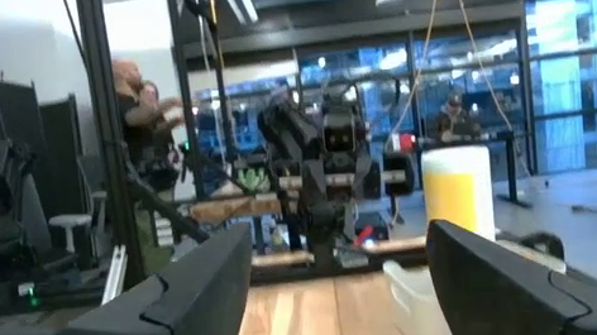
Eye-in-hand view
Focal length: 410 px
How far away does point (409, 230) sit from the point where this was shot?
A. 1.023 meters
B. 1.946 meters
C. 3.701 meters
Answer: C
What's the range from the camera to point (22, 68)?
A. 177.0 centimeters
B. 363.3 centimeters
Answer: B
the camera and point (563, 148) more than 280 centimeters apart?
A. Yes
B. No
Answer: A
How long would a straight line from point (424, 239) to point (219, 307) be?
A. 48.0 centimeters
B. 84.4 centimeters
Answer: B
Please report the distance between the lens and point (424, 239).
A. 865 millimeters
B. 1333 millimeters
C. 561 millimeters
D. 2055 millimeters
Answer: A
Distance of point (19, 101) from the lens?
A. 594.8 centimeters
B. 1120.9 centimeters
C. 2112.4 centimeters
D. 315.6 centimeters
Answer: D
